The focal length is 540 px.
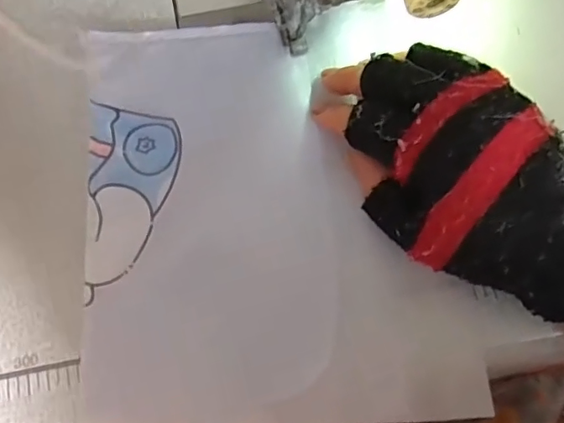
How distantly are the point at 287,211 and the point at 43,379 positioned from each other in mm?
150

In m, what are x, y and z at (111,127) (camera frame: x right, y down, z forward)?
(-0.093, -0.046, 0.290)

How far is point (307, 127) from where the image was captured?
0.29 metres

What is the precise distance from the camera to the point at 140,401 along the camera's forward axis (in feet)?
0.80

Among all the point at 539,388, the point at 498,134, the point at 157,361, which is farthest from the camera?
the point at 539,388

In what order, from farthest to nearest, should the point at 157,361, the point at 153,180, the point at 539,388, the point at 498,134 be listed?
the point at 539,388
the point at 153,180
the point at 157,361
the point at 498,134

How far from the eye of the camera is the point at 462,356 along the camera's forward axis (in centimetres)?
25.7

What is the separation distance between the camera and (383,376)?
26.1 cm

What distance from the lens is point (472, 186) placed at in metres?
0.23

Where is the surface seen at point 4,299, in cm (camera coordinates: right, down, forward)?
(-14.5, 4.6, 28.2)

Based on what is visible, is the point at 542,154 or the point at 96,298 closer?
the point at 542,154

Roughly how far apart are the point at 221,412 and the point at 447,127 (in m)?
0.16

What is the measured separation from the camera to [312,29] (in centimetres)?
31.5

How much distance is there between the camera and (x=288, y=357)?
10.41 inches

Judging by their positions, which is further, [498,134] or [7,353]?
[7,353]

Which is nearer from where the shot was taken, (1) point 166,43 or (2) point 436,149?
(2) point 436,149

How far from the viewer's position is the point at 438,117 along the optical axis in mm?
233

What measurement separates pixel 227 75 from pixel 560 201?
0.590 feet

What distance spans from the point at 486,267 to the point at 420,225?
0.03m

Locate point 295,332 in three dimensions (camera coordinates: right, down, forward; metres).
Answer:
(0.006, 0.060, 0.268)

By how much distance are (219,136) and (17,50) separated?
0.437 ft

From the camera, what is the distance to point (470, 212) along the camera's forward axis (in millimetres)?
227

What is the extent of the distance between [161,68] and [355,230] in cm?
14.1
